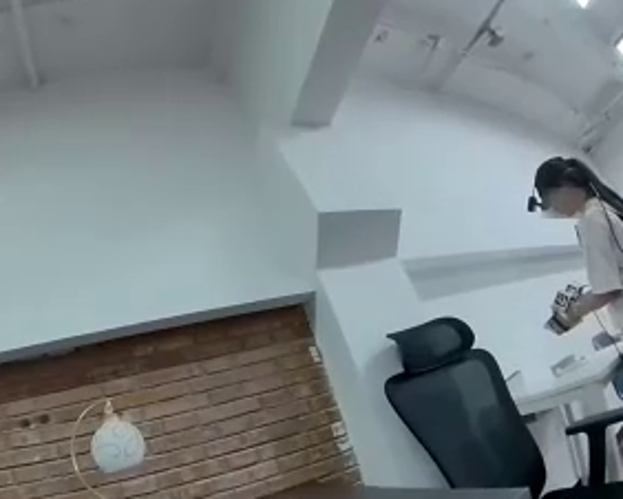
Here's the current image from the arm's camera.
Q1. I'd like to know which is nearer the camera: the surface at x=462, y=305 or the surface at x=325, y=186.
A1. From the camera's viewpoint, the closer of the surface at x=462, y=305 and the surface at x=325, y=186 is the surface at x=325, y=186.

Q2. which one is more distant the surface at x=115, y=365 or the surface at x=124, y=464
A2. Seen from the camera, of the surface at x=115, y=365 and the surface at x=124, y=464 the further one is the surface at x=115, y=365.

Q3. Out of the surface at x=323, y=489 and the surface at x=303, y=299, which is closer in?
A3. Weighing the surface at x=323, y=489 against the surface at x=303, y=299 for camera distance, the nearer is the surface at x=323, y=489.

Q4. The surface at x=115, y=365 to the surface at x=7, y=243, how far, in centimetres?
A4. Taking depth into account, the surface at x=115, y=365 and the surface at x=7, y=243 are 66.3 cm apart.

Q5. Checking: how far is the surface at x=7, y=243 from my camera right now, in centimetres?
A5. Measured from the camera, the surface at x=7, y=243 is 95.6 cm away.

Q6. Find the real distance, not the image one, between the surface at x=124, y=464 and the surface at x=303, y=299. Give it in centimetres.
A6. distance from the surface at x=124, y=464 to the surface at x=303, y=299 is roughly 91.4 cm

